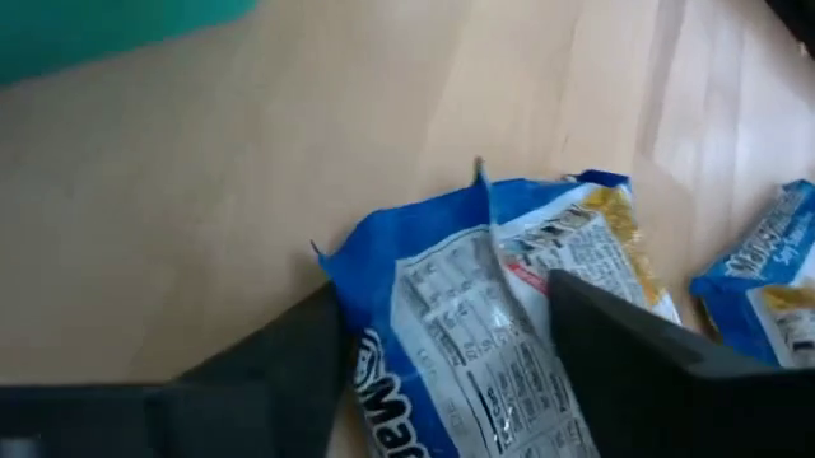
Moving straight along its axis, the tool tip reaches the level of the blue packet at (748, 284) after 53 millimetres.
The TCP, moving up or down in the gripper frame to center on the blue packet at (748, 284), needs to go 23 millimetres down.
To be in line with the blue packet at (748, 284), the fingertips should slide 128 millimetres to the right.
